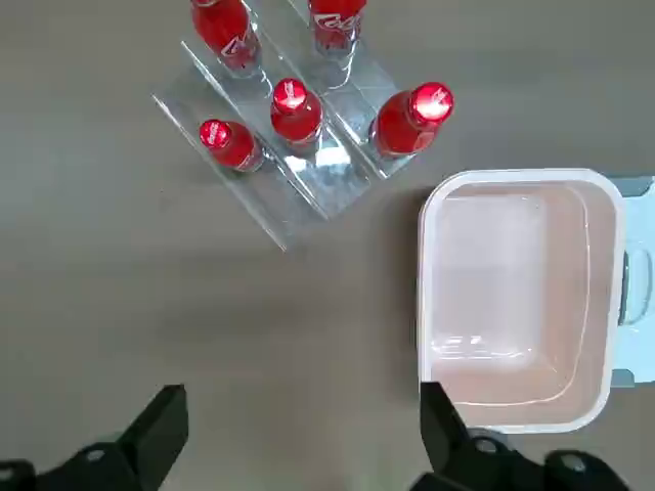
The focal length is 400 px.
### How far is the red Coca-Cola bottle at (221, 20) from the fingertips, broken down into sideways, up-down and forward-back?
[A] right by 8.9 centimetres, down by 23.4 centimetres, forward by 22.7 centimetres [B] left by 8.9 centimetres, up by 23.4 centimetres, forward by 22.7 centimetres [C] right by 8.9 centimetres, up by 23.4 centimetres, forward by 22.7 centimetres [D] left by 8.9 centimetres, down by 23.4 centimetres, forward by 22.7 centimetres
[B]

